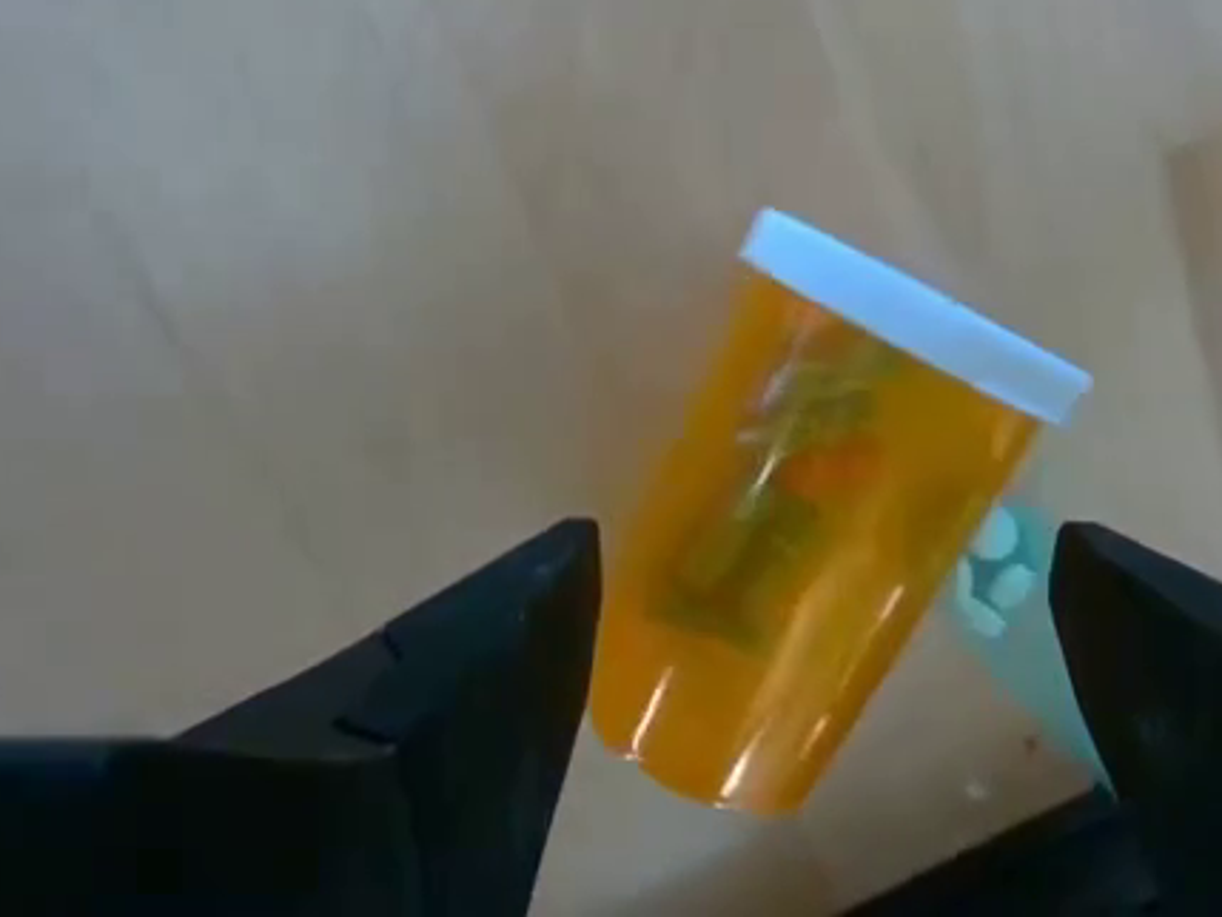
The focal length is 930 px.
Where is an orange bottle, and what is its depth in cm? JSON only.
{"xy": [878, 402], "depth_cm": 11.4}
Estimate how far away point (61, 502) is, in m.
0.119
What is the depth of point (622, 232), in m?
0.128
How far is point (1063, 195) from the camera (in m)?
0.142
